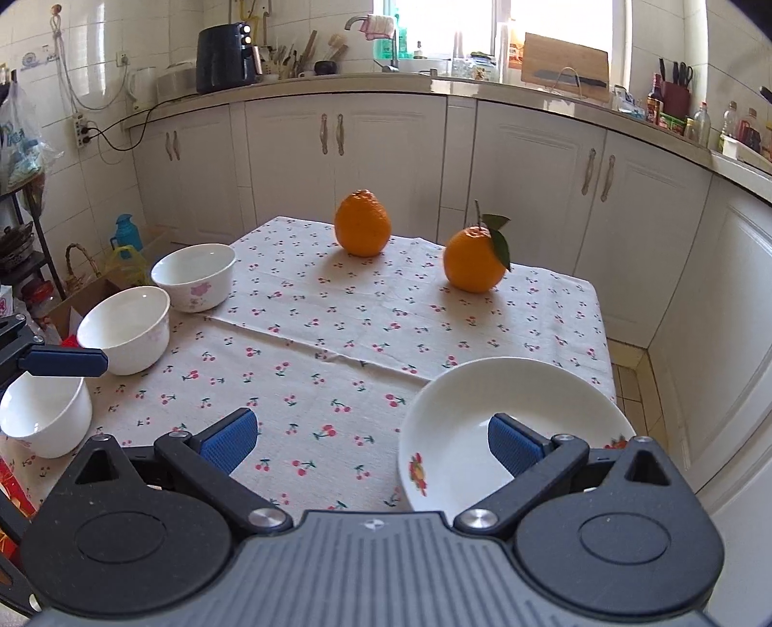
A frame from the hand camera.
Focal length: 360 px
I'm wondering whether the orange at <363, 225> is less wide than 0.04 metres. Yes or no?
no
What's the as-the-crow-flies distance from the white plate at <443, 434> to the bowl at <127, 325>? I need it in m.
approximately 0.348 metres
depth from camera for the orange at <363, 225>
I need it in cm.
approximately 46.8 centimetres
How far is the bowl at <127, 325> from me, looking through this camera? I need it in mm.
approximately 336 millimetres
